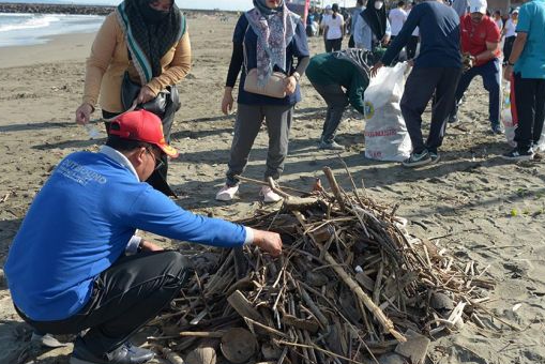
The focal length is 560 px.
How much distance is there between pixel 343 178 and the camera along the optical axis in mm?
6042

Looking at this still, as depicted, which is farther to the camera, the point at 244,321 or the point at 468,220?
the point at 468,220

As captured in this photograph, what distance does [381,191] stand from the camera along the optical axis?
5.69 meters

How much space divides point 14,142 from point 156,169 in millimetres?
4255

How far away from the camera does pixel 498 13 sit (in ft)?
49.6

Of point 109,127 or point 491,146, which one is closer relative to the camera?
point 109,127

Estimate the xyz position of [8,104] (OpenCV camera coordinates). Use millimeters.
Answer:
(-4748, -1403, 10530)

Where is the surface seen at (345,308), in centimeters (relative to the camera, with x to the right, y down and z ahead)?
(42, 73, 322)

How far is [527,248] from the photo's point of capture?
4.32 m

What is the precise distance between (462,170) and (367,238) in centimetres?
334

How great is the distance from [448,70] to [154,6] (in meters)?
3.42

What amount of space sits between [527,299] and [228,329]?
1.97 meters

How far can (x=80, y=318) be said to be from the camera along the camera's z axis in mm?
2824

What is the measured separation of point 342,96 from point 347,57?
492 millimetres

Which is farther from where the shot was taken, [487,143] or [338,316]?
[487,143]

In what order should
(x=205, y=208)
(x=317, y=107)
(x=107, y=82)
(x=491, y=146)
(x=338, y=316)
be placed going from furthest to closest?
(x=317, y=107) → (x=491, y=146) → (x=205, y=208) → (x=107, y=82) → (x=338, y=316)

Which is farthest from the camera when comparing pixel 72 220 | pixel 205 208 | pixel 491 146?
pixel 491 146

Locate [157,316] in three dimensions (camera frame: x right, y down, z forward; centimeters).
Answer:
(-67, 80, 341)

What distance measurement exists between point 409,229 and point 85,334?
106 inches

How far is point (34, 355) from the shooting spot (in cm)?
314

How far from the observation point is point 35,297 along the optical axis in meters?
2.70

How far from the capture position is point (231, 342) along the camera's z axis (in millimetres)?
3088

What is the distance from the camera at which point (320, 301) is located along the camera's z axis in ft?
10.6
